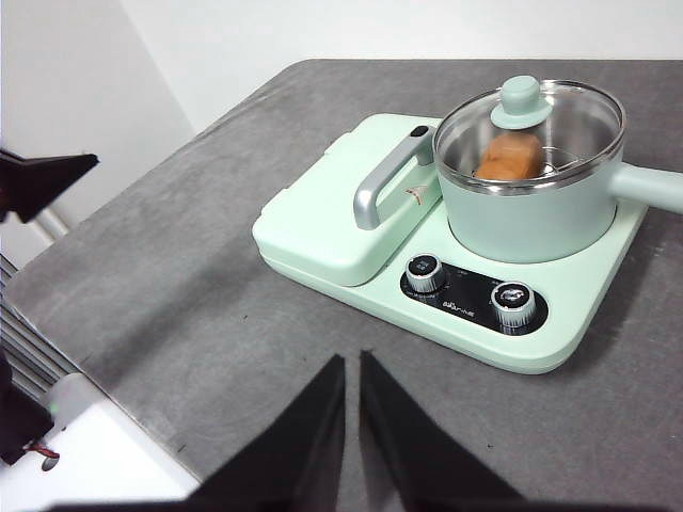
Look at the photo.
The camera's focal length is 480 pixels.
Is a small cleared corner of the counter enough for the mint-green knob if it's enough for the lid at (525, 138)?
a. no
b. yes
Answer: b. yes
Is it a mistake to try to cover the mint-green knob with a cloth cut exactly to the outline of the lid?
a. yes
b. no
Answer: b. no
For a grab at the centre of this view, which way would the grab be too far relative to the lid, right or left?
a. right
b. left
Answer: b. left
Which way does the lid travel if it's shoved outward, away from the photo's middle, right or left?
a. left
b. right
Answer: b. right
